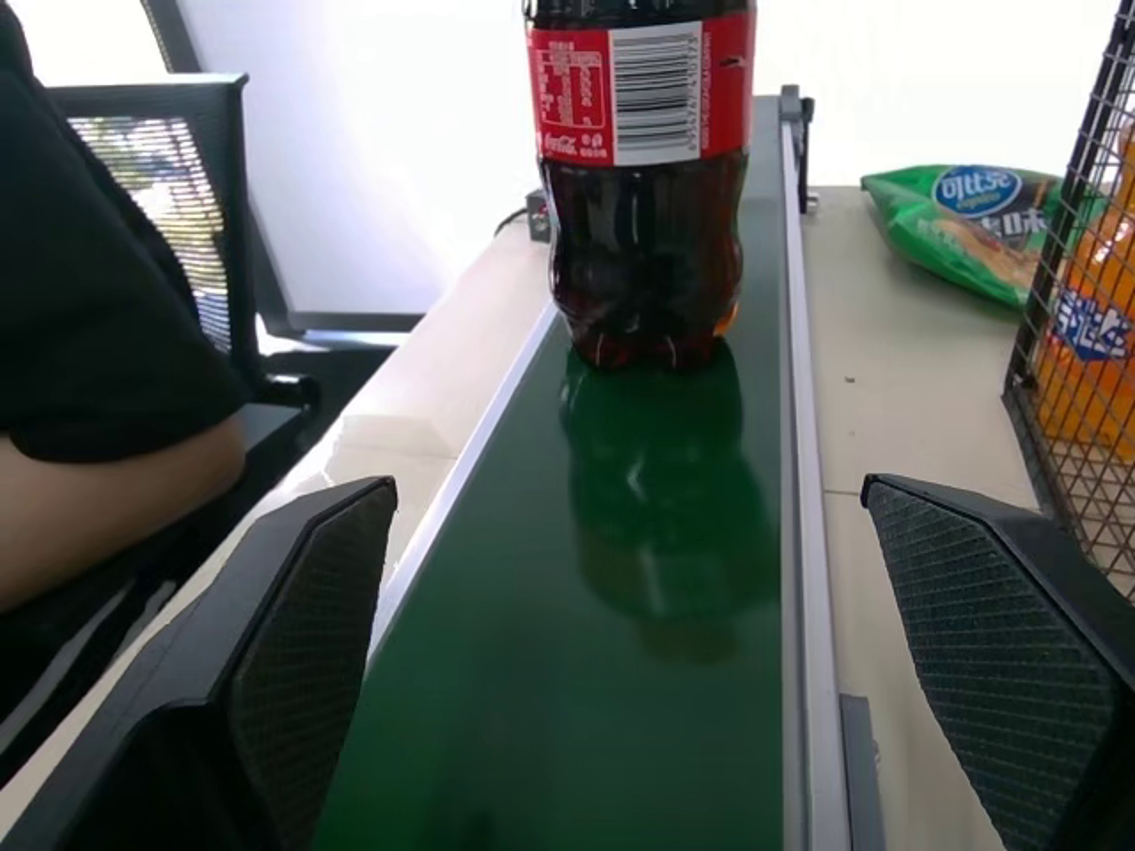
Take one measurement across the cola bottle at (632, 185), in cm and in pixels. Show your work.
Actual size ≈ 5.7 cm
Edges: (543, 185), (742, 185)
Size in pixels = 742 - 543 = 199 px
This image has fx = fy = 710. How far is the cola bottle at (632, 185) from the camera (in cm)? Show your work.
Distance = focal length * actual size / size in pixels = 710 * 5.7 / 199 = 20.3 cm
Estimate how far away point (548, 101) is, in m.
0.190
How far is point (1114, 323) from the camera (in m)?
0.239
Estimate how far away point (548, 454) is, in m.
0.186
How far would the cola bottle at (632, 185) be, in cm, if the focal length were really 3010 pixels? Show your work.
Distance = focal length * actual size / size in pixels = 3010 * 5.7 / 199 = 86.2 cm
